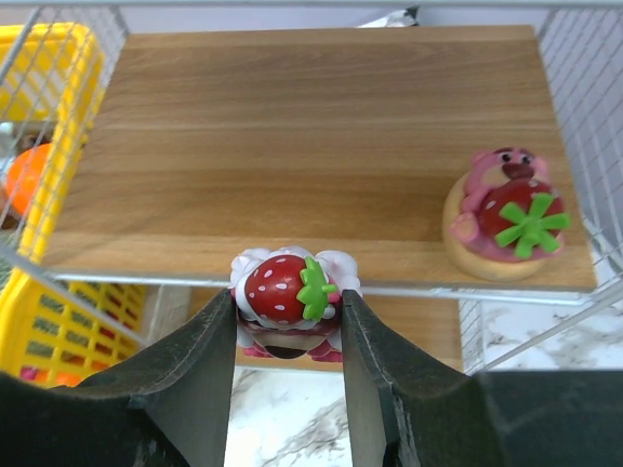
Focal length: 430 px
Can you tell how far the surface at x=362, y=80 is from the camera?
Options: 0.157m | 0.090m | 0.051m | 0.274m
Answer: 0.274m
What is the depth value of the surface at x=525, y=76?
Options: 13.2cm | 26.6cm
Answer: 26.6cm
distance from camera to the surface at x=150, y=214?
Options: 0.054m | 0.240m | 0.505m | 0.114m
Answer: 0.240m
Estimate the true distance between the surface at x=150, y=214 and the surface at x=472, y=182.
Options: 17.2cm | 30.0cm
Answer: 17.2cm
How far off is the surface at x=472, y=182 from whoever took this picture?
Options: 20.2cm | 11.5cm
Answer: 20.2cm
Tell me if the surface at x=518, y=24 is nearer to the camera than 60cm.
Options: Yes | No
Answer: Yes
